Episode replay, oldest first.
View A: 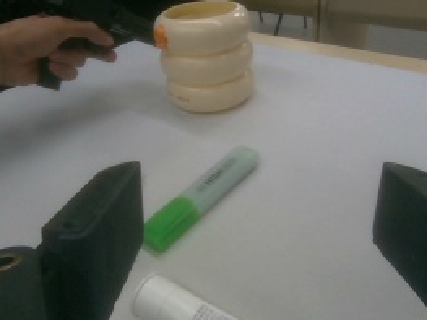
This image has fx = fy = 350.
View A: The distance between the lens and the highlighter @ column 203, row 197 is 26.1 centimeters.
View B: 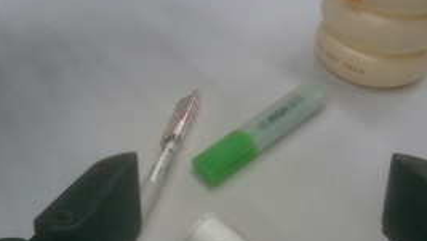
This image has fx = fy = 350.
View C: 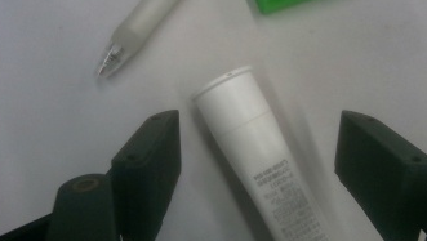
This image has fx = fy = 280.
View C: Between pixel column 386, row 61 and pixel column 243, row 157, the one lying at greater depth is pixel column 386, row 61.
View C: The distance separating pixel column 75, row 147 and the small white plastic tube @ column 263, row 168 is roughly 7.7 centimeters.
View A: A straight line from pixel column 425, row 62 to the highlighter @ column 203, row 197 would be 41.8 centimeters long.
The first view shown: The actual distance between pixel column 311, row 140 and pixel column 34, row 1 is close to 30.5 centimeters.
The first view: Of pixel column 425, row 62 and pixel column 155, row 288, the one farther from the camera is pixel column 425, row 62.
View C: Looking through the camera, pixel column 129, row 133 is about 11.9 centimeters away.
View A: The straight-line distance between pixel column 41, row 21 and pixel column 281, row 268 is 31.8 centimeters.
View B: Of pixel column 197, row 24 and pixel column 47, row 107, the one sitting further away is pixel column 197, row 24.
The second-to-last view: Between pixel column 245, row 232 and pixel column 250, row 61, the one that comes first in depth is pixel column 245, row 232.
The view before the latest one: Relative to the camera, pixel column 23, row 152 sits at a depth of 26.0 centimeters.
